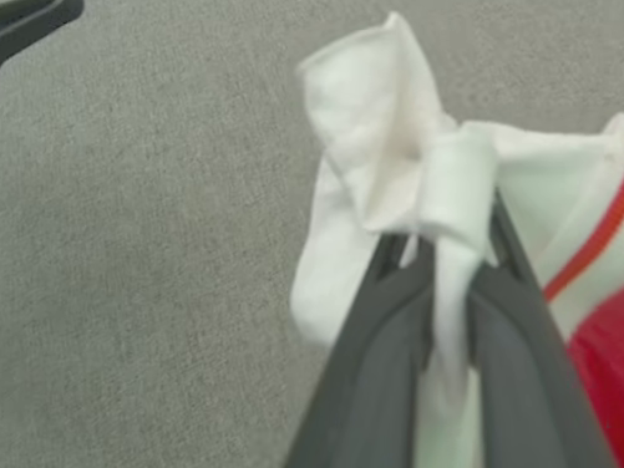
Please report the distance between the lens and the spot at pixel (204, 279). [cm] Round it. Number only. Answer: 30
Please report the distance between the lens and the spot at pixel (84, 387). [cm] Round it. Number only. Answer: 29
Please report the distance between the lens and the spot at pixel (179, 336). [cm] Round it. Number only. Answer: 29
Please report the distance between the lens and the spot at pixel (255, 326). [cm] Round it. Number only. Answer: 28
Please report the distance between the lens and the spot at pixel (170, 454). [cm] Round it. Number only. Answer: 27
